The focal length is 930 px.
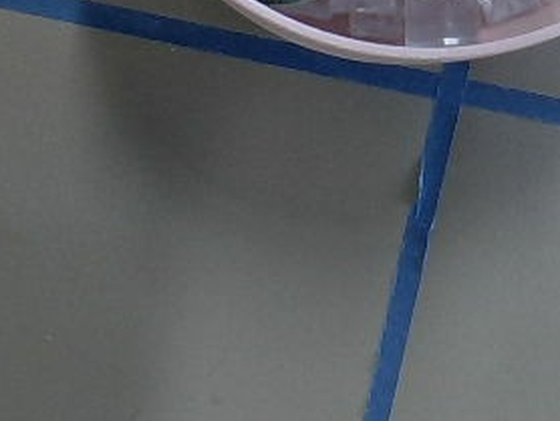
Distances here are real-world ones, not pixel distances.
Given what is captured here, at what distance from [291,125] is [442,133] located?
0.194 ft

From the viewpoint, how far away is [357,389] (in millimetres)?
367

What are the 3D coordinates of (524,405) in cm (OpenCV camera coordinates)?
(9.6, 7.7, 37.0)

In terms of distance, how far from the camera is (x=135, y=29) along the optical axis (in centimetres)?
37.3

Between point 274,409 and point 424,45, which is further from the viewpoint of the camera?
point 274,409

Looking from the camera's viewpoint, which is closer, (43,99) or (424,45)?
(424,45)

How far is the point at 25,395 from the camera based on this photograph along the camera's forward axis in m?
0.36

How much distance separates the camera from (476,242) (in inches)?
14.69

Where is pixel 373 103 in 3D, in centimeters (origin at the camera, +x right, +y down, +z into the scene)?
(3.6, -4.1, 37.5)

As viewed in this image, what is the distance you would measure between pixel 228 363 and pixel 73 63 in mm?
134

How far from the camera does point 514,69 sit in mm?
378

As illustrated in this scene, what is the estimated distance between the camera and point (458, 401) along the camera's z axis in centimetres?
36.9

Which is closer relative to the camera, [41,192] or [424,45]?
[424,45]

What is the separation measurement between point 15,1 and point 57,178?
7.2 cm

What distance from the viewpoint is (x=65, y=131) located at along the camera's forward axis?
1.210ft

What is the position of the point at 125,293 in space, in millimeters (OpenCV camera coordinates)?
(-61, 33, 366)

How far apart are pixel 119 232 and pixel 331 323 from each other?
0.09 metres

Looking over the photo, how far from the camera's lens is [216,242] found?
0.37 m

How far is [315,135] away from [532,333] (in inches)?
4.54

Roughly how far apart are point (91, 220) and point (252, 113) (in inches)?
3.01

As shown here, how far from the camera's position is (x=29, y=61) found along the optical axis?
370mm
